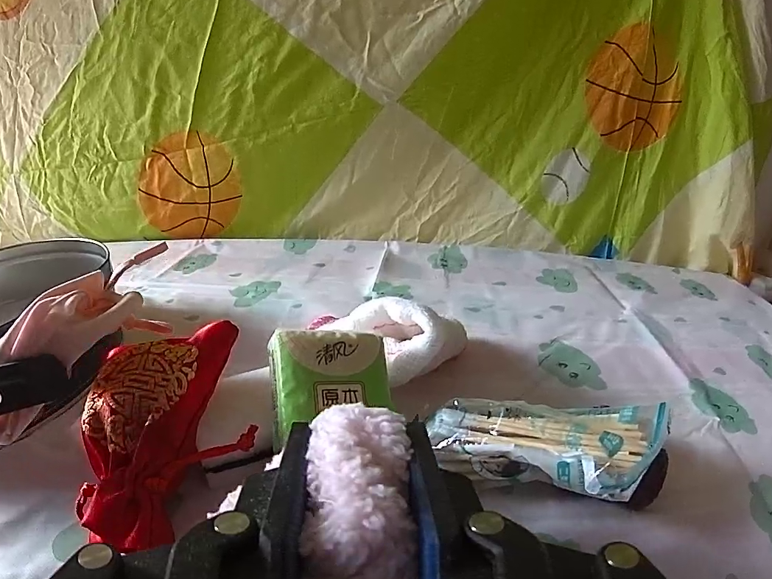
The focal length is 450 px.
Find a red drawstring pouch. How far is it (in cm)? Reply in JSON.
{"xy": [150, 424], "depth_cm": 17.1}
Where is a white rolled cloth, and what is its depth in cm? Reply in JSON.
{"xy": [415, 336], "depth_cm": 21.6}
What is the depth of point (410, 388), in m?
0.264
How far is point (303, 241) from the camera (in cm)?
53.7
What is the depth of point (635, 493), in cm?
15.6
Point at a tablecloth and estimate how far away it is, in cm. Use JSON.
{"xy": [717, 476], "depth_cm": 17.1}
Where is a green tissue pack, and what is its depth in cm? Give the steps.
Location: (331, 380)
Opposite edges: (271, 389), (388, 379)
Span in the image = √((388 - 271)² + (389 - 379)²) = 117 px
Actual span ≈ 4.9 cm
Distance from the camera = focal length × actual span / span in the image = 450 × 4.9 / 117 = 18.8 cm
